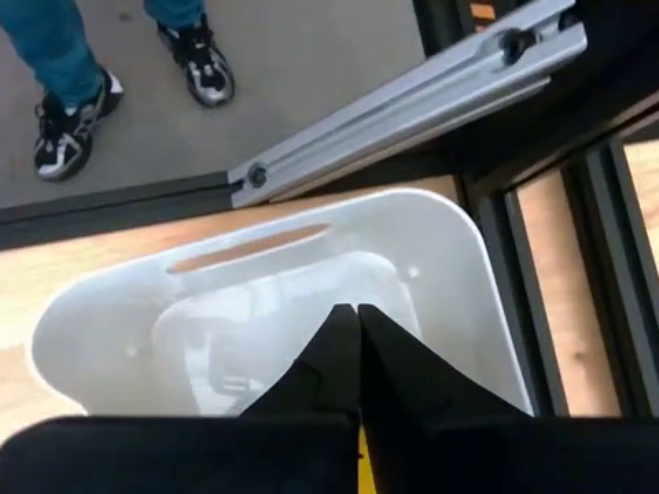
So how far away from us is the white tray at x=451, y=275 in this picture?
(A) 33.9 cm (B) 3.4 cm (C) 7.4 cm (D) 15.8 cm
(D) 15.8 cm
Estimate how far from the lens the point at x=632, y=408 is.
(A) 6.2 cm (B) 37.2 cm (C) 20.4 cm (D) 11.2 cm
(C) 20.4 cm
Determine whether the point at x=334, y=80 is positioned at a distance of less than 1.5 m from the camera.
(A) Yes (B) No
(A) Yes
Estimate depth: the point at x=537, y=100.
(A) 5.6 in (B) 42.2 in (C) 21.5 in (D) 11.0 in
(A) 5.6 in
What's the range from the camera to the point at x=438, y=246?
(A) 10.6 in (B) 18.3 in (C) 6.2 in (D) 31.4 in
(C) 6.2 in
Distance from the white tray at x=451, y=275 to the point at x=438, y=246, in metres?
0.011 m.
